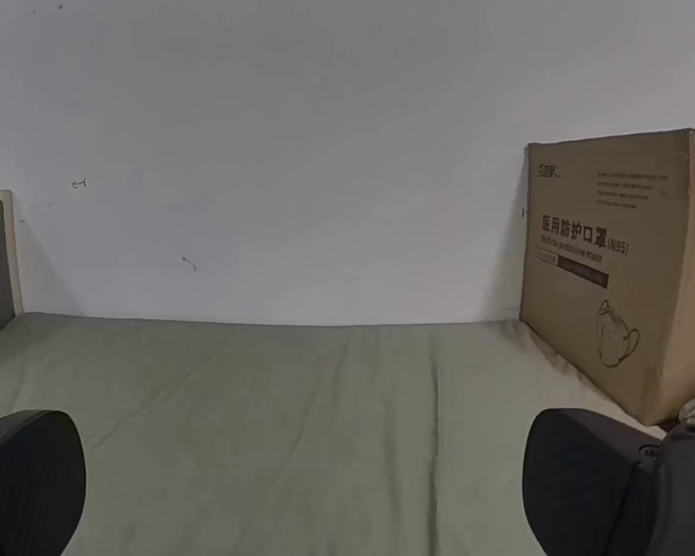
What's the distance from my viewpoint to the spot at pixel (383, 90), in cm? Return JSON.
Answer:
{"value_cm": 103.1}
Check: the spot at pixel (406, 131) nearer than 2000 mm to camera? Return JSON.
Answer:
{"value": true}
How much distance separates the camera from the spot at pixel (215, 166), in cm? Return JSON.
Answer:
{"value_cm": 104.9}
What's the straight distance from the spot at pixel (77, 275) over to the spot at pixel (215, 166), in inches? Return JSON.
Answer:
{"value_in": 20.9}
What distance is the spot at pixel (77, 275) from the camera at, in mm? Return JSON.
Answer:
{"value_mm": 1088}
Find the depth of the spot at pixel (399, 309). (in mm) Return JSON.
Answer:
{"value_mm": 1175}
